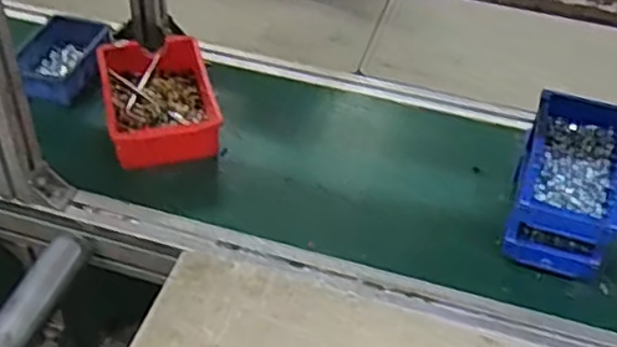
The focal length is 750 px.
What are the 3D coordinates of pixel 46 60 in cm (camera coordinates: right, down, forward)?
(-35.9, -15.5, 101.6)

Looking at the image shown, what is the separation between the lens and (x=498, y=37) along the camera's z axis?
110.4cm

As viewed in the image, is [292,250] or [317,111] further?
[317,111]

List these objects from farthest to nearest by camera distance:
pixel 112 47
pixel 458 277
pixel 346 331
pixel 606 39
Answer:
1. pixel 606 39
2. pixel 112 47
3. pixel 458 277
4. pixel 346 331

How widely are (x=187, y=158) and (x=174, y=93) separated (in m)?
0.116

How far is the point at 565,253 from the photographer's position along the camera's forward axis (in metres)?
0.799

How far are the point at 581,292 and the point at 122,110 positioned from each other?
57.9 cm

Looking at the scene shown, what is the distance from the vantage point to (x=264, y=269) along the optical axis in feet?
2.620

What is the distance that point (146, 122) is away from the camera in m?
0.933

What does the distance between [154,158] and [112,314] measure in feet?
0.947

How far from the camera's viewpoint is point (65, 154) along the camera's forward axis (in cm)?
91.3

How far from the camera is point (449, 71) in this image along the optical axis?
1.073m

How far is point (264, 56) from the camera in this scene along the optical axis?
1082mm

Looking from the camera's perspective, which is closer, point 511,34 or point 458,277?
point 458,277

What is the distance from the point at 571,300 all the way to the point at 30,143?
601 millimetres

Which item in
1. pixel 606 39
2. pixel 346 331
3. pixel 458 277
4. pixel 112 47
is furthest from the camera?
pixel 606 39

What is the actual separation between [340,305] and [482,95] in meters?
0.418

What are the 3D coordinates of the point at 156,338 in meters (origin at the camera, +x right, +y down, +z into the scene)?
(-0.148, 0.161, 0.726)

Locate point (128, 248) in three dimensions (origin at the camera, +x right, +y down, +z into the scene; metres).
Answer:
(-0.213, 0.089, 0.884)

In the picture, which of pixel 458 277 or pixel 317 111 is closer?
pixel 458 277

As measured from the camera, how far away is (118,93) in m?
0.962

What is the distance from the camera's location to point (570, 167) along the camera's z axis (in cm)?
78.9

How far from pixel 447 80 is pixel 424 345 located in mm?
453
